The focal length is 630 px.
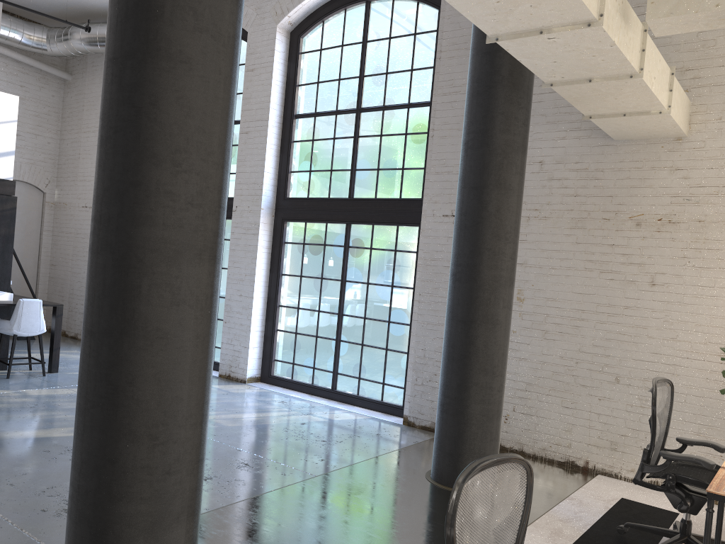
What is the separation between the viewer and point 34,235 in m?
11.3

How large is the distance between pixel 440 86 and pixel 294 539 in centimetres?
488

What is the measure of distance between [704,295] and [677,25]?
8.56 ft

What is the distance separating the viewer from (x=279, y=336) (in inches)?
333

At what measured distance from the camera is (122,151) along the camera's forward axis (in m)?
2.36

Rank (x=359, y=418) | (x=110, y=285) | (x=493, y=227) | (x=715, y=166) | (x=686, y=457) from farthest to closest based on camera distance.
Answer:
(x=359, y=418)
(x=715, y=166)
(x=493, y=227)
(x=686, y=457)
(x=110, y=285)

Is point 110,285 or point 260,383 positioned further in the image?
point 260,383

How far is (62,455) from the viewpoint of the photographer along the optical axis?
16.0 feet

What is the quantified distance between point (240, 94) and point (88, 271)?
7.16m

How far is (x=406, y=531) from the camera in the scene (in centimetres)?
402

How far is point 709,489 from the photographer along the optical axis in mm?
2998

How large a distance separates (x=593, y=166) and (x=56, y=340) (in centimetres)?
658

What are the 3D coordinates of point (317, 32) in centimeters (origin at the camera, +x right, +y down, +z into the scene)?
(-59, -327, 825)

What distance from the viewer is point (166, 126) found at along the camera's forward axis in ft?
7.73

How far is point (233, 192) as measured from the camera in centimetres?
909

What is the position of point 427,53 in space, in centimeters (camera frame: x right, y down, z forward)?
(75, -263, 723)

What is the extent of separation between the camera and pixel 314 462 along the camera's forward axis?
5248 mm

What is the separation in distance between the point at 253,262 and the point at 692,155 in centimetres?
527

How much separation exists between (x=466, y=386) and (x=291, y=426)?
87.2 inches

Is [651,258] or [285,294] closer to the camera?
[651,258]

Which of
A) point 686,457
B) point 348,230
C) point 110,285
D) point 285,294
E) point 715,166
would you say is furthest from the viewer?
point 285,294

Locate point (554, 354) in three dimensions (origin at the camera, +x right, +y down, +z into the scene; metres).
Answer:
(1.80, 0.69, 5.91)

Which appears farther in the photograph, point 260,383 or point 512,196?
point 260,383
